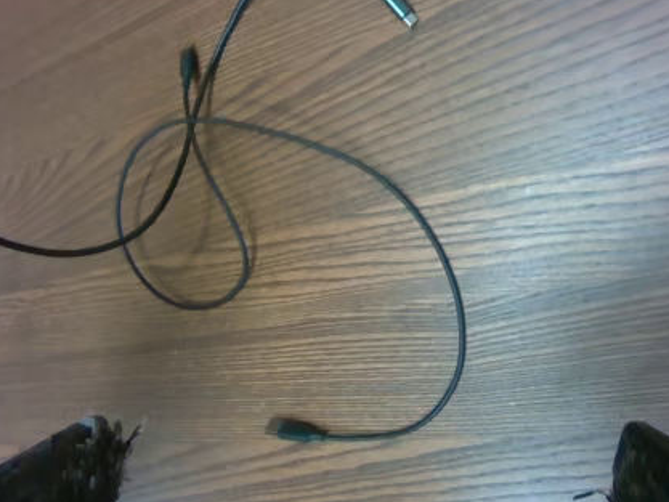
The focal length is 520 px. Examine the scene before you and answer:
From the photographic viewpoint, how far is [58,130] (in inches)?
20.91

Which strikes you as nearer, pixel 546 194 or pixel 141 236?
pixel 546 194

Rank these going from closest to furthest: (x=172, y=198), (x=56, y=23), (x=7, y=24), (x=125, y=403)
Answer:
(x=172, y=198) → (x=125, y=403) → (x=56, y=23) → (x=7, y=24)

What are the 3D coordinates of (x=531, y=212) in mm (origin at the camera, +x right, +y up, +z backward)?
(122, 24, -313)

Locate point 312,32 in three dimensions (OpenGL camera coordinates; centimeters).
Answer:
(-1.6, 16.1, -38.7)

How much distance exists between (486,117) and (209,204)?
23.5cm

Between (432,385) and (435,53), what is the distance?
8.75 inches

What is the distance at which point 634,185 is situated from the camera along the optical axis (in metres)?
0.284

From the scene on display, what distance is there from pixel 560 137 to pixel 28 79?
0.522 metres

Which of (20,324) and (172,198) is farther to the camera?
(20,324)

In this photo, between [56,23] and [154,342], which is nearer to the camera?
[154,342]

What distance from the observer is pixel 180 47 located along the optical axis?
45.1cm

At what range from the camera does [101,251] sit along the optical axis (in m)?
0.502

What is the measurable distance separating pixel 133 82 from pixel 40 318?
0.857 feet

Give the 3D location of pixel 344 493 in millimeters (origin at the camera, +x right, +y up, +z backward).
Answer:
(8, -180, -384)

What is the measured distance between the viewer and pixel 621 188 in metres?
0.288

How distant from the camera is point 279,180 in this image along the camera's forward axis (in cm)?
40.4

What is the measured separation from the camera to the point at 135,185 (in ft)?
1.577

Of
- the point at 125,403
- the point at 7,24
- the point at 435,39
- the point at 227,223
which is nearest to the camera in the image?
the point at 435,39

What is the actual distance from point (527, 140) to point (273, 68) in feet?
0.662

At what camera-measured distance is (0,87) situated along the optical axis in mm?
576

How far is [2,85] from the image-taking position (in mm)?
574

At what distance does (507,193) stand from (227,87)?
0.242 meters
